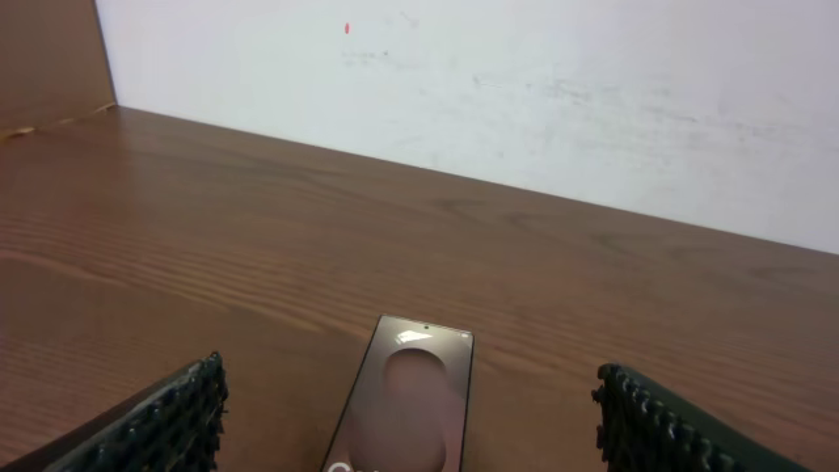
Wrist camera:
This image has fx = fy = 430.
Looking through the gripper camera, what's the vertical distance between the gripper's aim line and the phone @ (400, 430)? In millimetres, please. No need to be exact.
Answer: down by 153 mm
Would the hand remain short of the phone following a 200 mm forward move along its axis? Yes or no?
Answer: no
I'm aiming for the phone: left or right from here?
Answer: left
